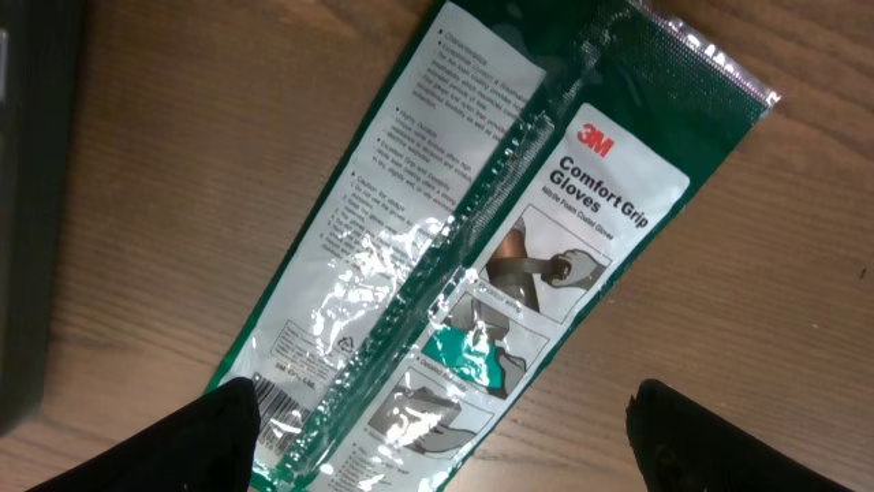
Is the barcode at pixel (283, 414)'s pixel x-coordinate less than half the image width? yes
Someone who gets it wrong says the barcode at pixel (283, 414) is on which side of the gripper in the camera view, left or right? right
